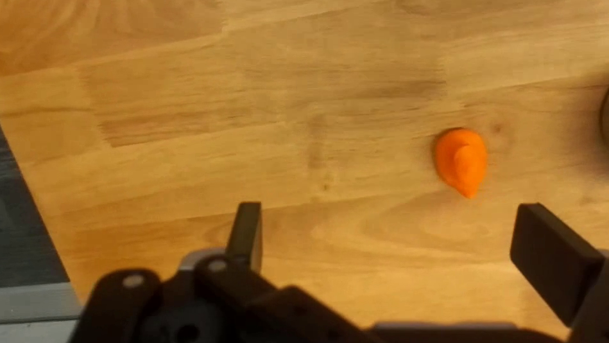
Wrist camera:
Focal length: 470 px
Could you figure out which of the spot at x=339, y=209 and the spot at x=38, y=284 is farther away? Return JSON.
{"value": "spot at x=38, y=284"}
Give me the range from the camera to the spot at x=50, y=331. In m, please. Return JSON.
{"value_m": 1.42}
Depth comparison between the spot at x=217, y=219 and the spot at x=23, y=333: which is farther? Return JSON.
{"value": "spot at x=23, y=333"}
